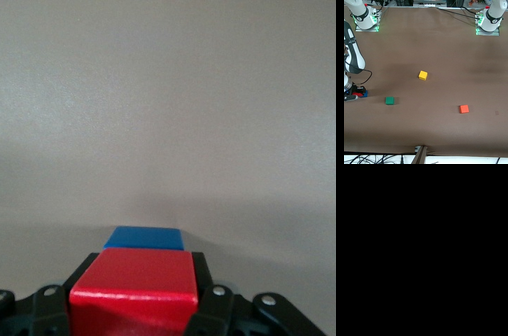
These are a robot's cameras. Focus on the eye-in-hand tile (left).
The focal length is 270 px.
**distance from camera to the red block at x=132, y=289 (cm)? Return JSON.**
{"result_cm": 11.0}

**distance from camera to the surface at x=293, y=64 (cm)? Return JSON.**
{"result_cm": 20.6}

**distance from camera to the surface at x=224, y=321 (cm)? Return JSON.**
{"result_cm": 9.3}

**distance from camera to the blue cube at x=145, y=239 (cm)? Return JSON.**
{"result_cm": 17.8}

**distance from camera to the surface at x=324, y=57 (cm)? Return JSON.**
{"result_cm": 20.6}

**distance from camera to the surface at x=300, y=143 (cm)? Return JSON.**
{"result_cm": 20.7}

